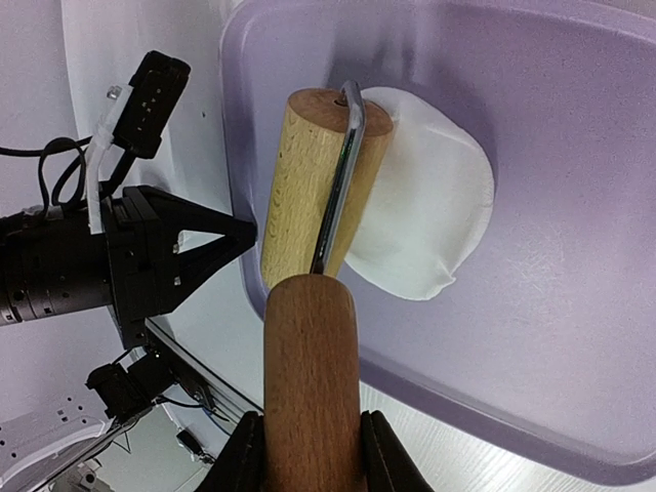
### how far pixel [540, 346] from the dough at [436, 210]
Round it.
Straight line: 9 centimeters.

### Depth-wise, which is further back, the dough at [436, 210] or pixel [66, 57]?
Pixel [66, 57] is the more distant one.

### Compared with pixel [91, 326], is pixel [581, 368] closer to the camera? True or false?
True.

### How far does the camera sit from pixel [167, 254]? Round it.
About 18 centimeters.

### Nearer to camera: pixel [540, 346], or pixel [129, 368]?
Pixel [540, 346].

